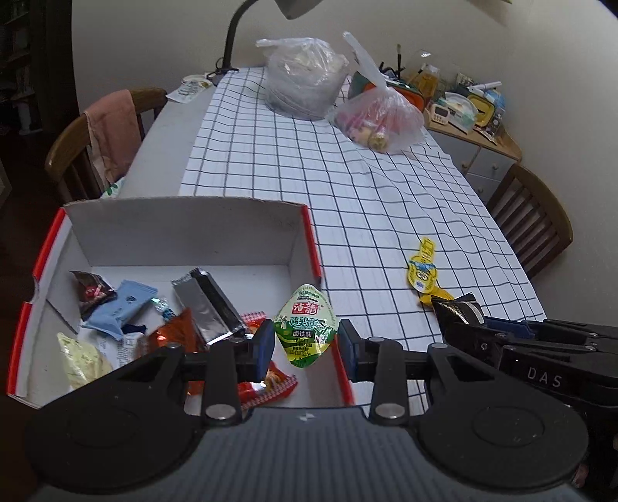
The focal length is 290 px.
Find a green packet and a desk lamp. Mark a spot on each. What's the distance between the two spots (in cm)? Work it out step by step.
Green packet: pixel (305, 323), depth ~ 14.4 cm
Desk lamp: pixel (292, 9), depth ~ 52.9 cm
Gap in the image plane ~ 65.9 cm
Depth gap = 52.9 - 14.4 = 38.5 cm
Straight-line distance = sqrt(gap in the image plane**2 + depth gap**2) = sqrt(65.9**2 + 38.5**2) = 76.3 cm
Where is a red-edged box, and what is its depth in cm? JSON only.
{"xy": [258, 250], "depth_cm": 34.5}
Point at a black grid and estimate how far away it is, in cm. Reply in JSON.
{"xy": [372, 204], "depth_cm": 50.6}
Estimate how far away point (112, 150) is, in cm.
60.5
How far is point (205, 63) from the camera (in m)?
0.80
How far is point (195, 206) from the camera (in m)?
0.28
